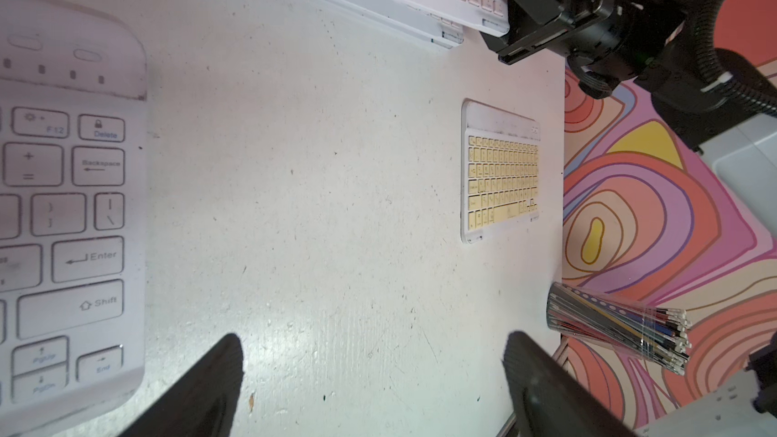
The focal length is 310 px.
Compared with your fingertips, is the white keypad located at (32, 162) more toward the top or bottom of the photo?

Top.

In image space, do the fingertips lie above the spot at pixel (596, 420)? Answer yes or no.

Yes.

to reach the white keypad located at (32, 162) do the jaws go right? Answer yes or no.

No.

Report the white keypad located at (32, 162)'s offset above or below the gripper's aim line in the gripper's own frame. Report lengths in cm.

up by 4.2

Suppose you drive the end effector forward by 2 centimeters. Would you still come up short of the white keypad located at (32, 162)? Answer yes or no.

Yes.

